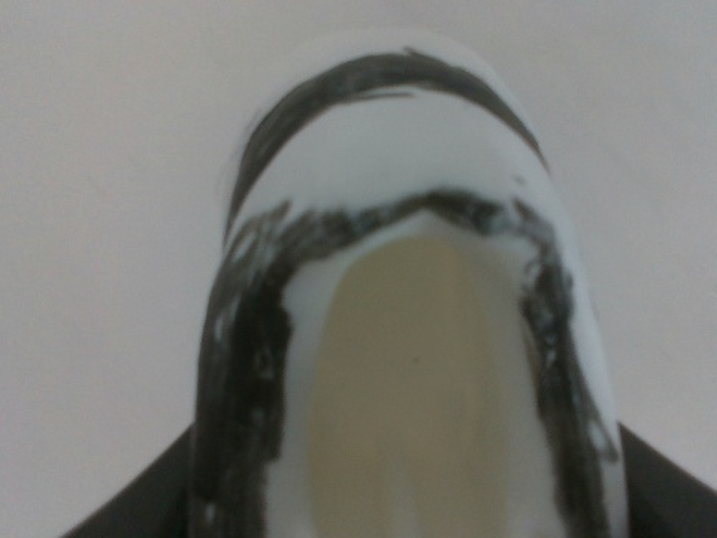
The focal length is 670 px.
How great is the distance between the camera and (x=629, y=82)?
0.194 metres

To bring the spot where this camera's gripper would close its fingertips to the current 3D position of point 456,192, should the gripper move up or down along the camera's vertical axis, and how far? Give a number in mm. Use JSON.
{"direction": "up", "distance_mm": 45}

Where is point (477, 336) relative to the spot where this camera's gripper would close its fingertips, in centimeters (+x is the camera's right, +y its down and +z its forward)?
(1.3, -1.7, 0.2)

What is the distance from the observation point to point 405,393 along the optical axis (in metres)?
0.118

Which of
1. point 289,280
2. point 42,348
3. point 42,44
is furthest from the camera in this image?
point 42,348

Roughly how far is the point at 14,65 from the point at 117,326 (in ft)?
0.271

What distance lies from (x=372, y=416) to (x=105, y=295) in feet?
0.424

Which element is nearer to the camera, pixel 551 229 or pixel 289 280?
pixel 289 280

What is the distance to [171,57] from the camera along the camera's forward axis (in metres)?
0.200

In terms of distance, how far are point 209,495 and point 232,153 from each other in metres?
0.135

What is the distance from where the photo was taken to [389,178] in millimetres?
144

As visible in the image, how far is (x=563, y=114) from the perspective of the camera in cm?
19.9

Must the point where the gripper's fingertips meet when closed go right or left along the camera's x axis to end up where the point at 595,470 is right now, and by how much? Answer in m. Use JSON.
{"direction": "right", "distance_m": 0.024}

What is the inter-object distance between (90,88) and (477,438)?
0.154 metres

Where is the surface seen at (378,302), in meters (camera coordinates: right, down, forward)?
(0.003, 0.006, 0.115)

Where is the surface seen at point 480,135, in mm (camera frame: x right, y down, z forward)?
(37, -40, 202)

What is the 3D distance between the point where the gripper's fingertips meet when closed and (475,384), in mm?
15

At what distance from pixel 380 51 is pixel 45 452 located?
0.555 feet

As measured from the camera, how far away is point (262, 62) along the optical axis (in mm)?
201

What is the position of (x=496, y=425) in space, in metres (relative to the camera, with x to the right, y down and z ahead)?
(0.024, 0.027, 0.117)

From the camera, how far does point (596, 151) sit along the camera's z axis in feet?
0.657

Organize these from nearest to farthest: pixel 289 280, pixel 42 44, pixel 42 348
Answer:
1. pixel 289 280
2. pixel 42 44
3. pixel 42 348

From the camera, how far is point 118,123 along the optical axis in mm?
204

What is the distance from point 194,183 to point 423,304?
0.115 metres

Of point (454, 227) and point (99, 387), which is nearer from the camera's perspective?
point (454, 227)

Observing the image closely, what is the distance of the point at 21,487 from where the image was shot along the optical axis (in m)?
0.233

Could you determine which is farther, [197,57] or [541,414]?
[197,57]
